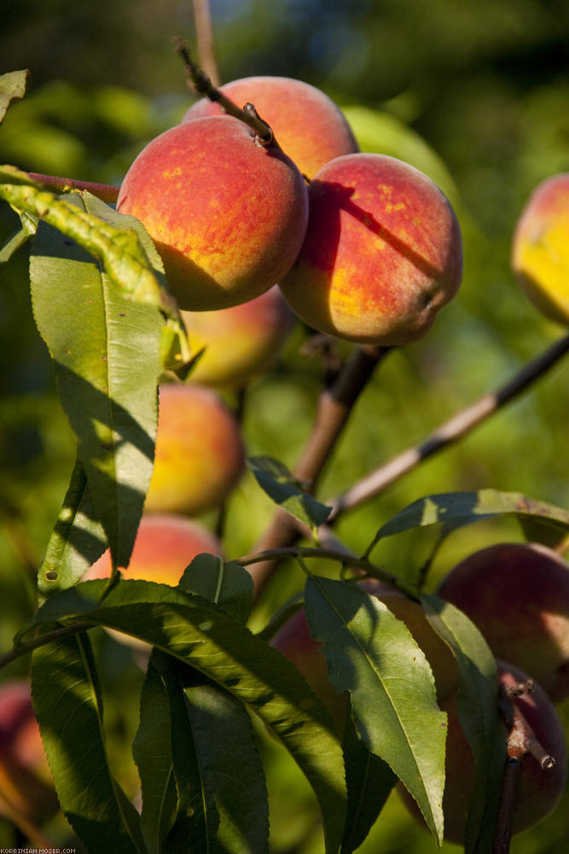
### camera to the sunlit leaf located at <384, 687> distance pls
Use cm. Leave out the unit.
45.3

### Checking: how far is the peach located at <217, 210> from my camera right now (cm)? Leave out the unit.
45.6

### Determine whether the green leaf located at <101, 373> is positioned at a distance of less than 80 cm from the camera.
Yes

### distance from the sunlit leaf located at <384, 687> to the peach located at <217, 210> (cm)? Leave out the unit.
17.2

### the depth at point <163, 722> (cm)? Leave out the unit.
44.8

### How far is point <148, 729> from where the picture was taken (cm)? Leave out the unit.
44.7

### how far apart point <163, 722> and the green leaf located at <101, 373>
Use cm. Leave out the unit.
12.6

